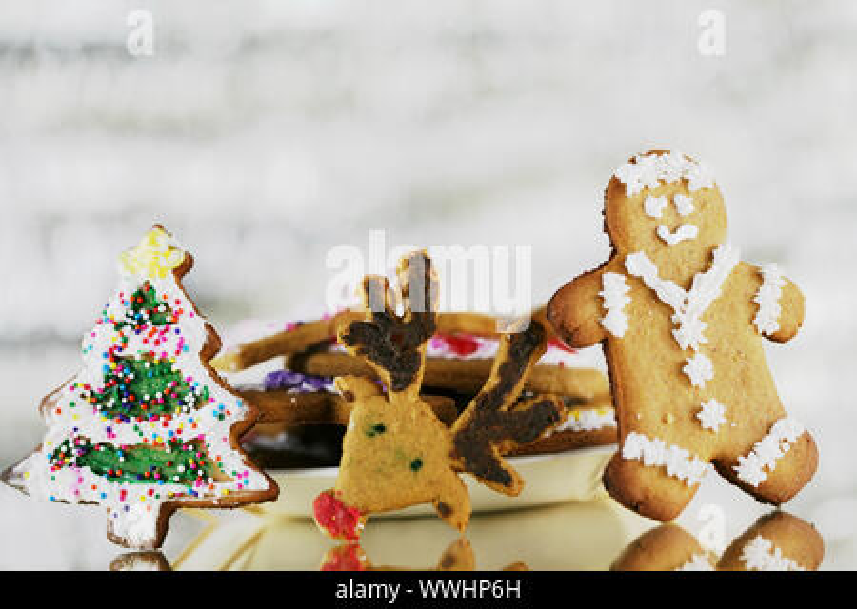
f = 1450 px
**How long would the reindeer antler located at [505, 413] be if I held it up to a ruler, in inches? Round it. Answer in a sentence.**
Judging from the image, the reindeer antler located at [505, 413] is about 2in long.

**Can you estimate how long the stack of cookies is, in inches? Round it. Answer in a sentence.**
Based on the photo, the length of the stack of cookies is estimated at 5in.

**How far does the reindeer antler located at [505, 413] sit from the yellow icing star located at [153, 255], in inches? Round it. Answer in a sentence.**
The distance separating the yellow icing star located at [153, 255] and the reindeer antler located at [505, 413] is roughly 4in.

